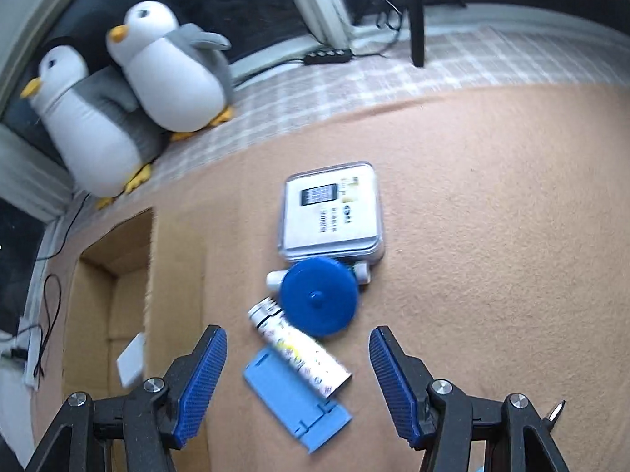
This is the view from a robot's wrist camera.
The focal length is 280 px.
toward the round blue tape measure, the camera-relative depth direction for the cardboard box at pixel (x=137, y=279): closer
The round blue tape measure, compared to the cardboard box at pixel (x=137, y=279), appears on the right side in the image.
